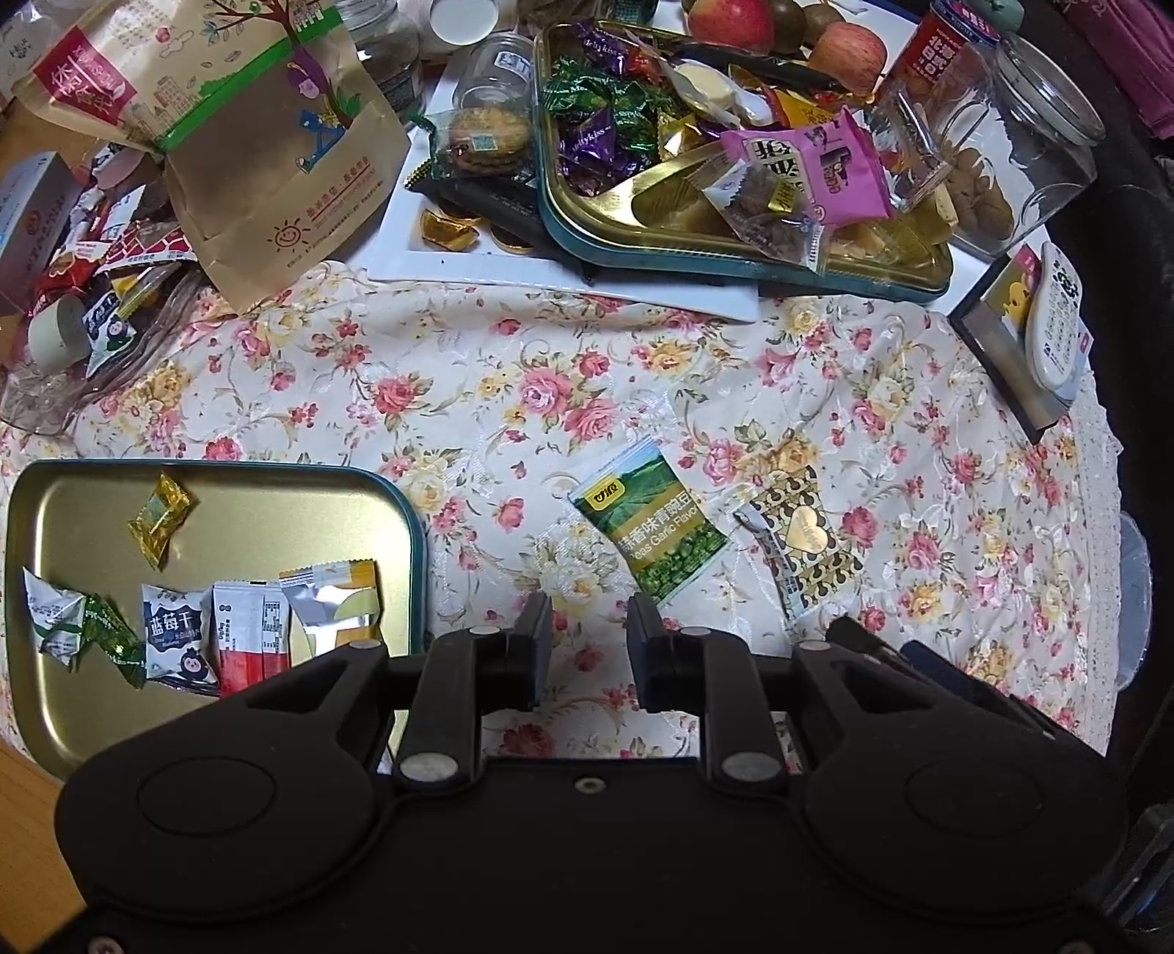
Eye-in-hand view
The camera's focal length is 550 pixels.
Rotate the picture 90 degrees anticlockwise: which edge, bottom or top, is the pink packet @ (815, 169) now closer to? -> top
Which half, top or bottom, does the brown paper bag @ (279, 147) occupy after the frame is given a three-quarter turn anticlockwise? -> top
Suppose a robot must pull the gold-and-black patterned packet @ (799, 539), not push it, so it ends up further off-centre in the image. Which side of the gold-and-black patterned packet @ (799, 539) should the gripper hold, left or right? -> right
